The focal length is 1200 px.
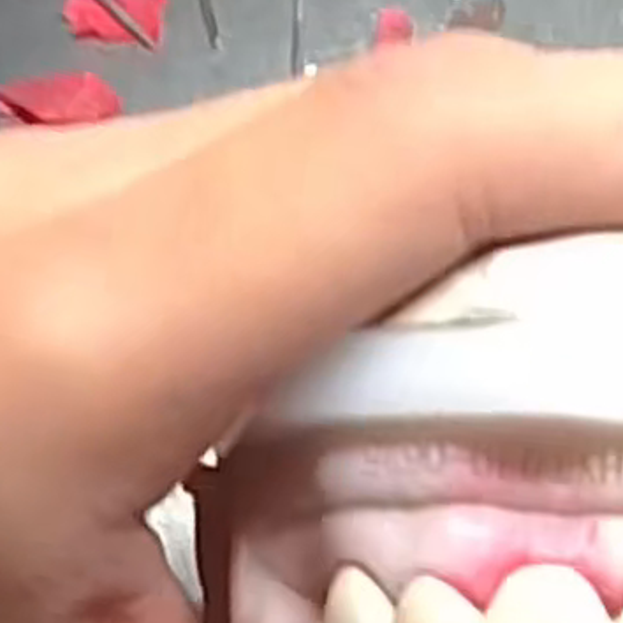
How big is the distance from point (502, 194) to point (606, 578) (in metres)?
0.029

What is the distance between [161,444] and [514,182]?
0.033 m

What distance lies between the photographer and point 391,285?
89 mm

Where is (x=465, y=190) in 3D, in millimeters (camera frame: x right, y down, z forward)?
(11, -9, 87)

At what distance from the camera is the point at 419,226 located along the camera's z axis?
87 mm

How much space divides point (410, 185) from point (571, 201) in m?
0.013

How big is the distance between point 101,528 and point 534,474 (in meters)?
0.033

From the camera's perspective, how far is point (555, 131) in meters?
0.087

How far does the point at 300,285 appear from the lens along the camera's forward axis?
86 mm

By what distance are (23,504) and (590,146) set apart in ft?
0.160

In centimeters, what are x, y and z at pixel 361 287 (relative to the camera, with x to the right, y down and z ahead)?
(0.4, -0.2, 8.7)

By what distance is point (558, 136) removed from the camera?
0.087m

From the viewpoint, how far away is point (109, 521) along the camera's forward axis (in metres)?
0.092

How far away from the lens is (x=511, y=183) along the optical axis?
8.7cm

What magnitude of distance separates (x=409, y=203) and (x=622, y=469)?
25 mm

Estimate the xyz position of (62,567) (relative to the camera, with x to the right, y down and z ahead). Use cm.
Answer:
(-1.9, 1.9, 9.1)

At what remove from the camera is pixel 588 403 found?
86mm

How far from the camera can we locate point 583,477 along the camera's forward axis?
0.292 feet
